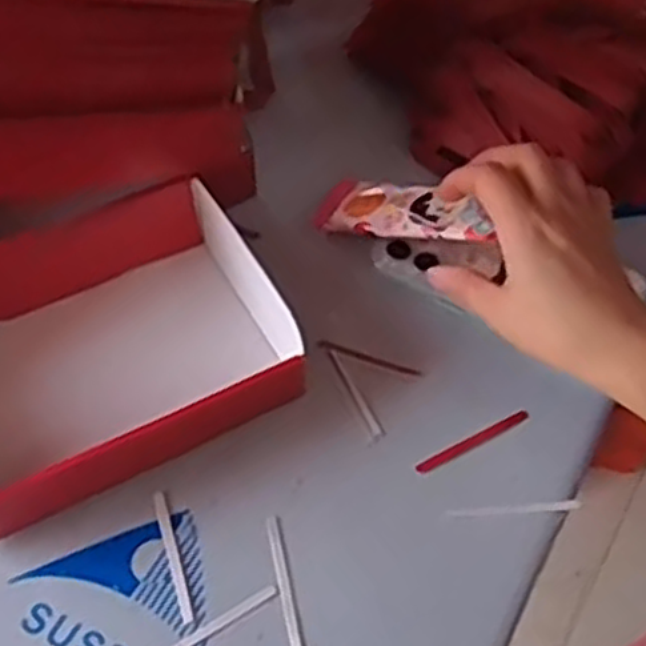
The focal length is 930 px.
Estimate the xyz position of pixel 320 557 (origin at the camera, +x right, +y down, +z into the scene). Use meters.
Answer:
(-0.001, 0.110, 0.434)

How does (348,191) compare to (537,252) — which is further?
(348,191)

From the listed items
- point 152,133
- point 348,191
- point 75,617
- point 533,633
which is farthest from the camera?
point 533,633

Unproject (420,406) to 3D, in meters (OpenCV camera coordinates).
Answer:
(0.051, 0.044, 0.483)

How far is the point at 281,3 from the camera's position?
667mm

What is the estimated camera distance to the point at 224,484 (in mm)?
457

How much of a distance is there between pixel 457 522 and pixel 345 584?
0.206 ft

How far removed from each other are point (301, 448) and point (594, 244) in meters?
0.17

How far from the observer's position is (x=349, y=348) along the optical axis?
0.50 metres

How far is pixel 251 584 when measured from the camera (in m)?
0.43

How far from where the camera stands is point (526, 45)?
53.5cm

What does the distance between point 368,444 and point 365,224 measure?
135mm

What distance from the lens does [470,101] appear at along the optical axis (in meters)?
0.55

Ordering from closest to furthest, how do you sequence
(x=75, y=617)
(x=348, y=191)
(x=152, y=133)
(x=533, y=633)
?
(x=75, y=617) < (x=152, y=133) < (x=348, y=191) < (x=533, y=633)

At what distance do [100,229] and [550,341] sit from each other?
0.25m

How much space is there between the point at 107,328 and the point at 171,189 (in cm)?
8.4

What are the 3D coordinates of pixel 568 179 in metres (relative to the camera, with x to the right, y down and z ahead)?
(0.121, -0.071, 0.453)

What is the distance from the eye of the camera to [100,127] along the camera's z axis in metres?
0.49

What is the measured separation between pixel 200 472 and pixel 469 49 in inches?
11.59

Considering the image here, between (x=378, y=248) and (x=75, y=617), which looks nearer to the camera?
(x=75, y=617)

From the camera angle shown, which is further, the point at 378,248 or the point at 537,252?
the point at 378,248

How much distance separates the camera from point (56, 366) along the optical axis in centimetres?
49.7

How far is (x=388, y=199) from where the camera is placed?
531 millimetres
